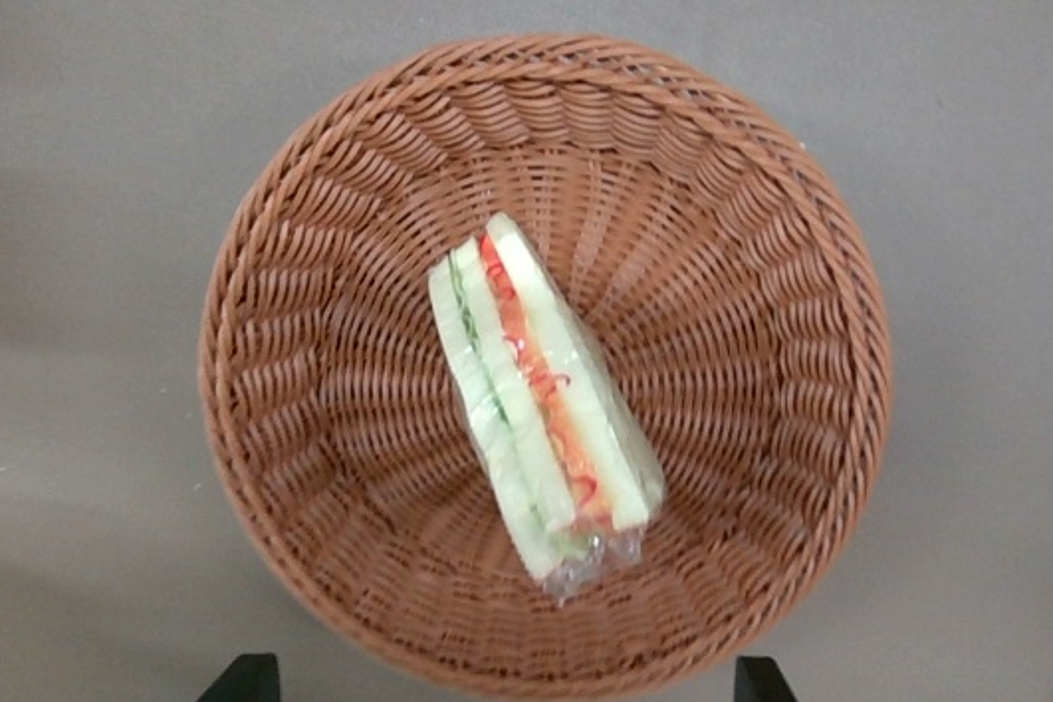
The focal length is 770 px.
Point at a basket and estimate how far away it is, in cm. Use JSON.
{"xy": [290, 233], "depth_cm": 31.8}
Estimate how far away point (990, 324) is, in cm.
36.5
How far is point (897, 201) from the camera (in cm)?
35.0
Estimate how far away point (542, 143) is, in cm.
33.5
